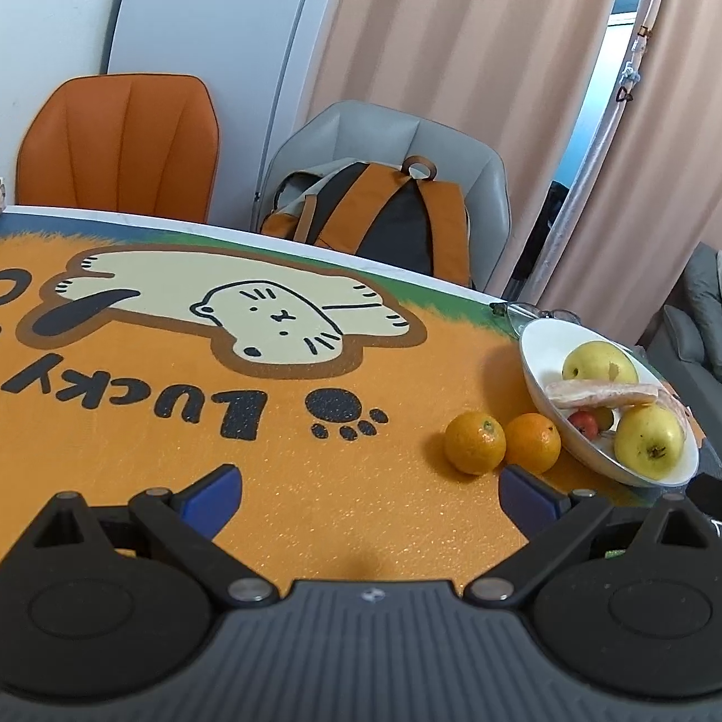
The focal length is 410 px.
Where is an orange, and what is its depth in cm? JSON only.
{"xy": [472, 437], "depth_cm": 23.4}
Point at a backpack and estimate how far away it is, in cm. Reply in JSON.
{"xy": [376, 211], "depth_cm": 64.6}
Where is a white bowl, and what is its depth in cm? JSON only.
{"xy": [546, 339], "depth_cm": 36.2}
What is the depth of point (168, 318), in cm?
28.3
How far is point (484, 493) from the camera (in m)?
0.24
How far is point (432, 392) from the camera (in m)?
0.30
